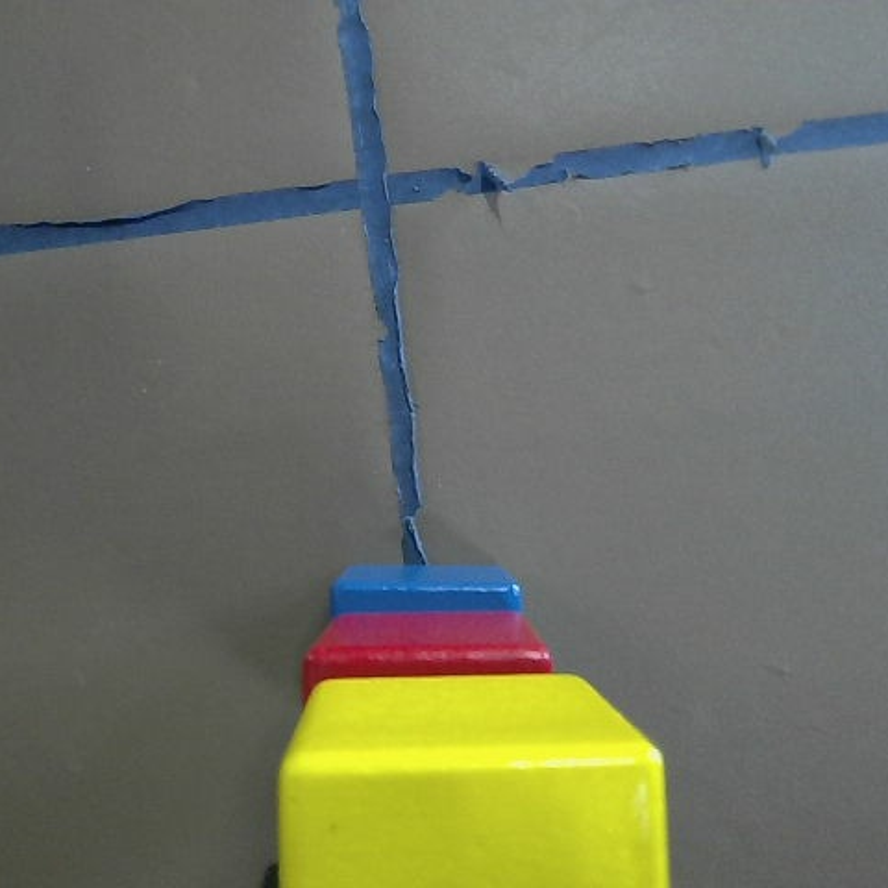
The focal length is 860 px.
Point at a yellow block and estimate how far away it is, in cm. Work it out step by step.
Location: (485, 781)
Endpoints: (280, 780), (663, 780)
Size in the image = 663 - 280 = 383 px
Real size ≈ 5.6 cm
Depth = focal length * real size / size in the image = 860 * 5.6 / 383 = 12.6 cm
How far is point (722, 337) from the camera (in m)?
0.271
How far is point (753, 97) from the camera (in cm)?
27.3
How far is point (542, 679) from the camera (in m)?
0.160
